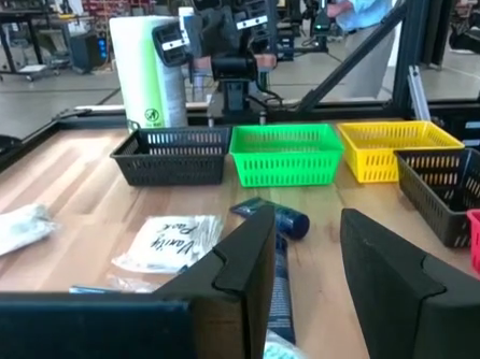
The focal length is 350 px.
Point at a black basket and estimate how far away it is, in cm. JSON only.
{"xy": [169, 156], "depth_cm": 46.3}
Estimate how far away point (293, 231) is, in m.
0.373
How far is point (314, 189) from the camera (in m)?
0.483
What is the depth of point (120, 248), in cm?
37.1
